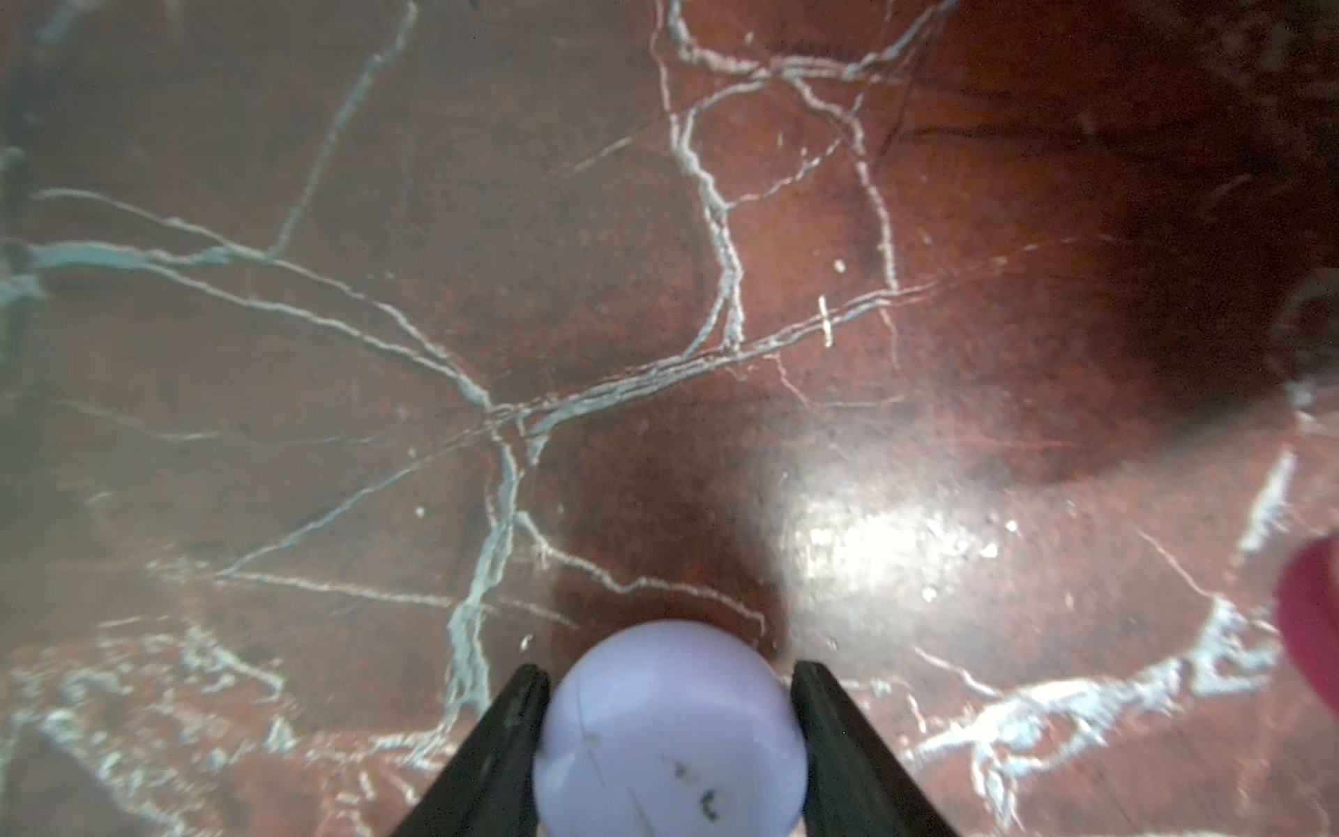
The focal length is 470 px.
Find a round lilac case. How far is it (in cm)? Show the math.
Pixel: (671, 742)
Opposite edges: (542, 729), (799, 729)
Size in the image = 799 − 542 = 257 px
True size ≈ 4.5 cm
Depth = focal length × true size / size in the image = 470 × 4.5 / 257 = 8.2 cm
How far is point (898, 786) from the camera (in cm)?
6.2
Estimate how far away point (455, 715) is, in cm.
11.0
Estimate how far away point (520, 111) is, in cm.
8.7
